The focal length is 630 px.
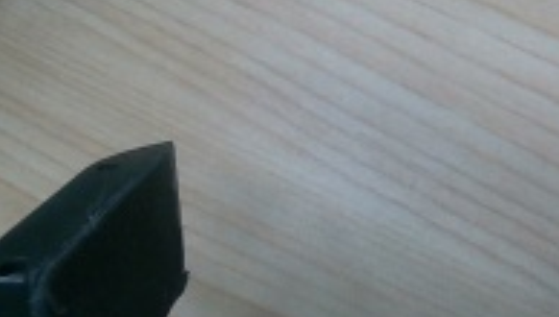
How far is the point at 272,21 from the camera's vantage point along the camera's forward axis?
15.3 centimetres

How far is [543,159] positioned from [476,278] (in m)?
0.03

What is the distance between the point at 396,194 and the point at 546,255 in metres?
0.03

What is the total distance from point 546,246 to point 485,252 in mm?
11

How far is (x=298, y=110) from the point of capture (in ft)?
0.46

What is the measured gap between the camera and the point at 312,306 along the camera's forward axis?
0.12 m

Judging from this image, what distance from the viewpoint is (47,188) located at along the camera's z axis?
143mm

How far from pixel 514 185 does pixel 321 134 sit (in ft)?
0.14

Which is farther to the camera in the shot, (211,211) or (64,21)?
(64,21)

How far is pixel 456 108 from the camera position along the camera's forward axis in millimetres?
131

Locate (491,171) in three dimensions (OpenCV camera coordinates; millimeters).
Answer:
(43, 3, 122)

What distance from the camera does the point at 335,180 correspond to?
129mm

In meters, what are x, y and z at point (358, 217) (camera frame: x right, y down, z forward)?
(0.016, 0.012, 0.124)

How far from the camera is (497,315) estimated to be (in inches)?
4.27

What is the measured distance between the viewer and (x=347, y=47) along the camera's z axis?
0.475ft

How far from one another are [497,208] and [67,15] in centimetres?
11.7

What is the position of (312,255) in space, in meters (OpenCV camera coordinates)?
(0.007, 0.019, 0.122)

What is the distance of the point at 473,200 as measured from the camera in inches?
4.72

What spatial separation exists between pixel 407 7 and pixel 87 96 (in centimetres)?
7.8

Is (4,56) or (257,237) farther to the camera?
(4,56)

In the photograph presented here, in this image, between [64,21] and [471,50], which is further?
[64,21]
